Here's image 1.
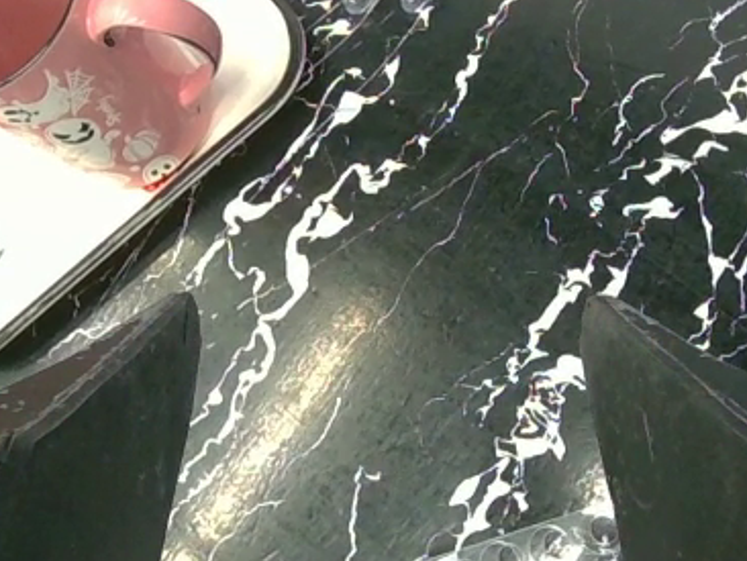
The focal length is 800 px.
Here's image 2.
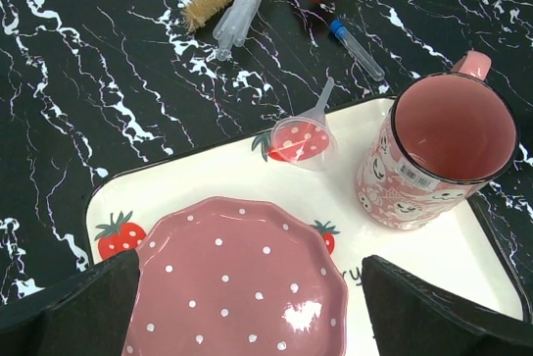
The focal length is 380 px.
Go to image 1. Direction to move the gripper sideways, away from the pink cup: right.
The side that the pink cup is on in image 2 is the right.
